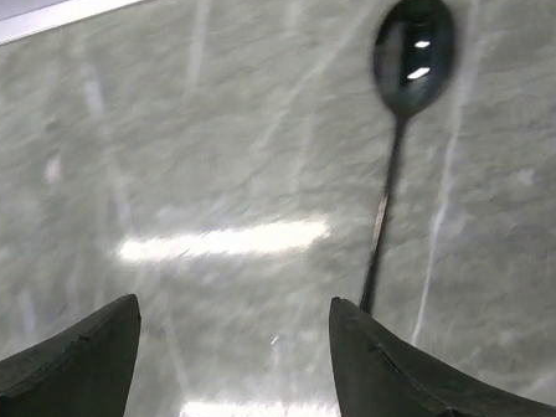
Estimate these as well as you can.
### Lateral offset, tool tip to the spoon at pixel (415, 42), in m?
right: 0.082

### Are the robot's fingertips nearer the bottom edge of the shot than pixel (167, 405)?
no

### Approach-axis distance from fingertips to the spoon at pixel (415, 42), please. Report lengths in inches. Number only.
5.4

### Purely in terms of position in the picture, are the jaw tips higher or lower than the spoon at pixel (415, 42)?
lower

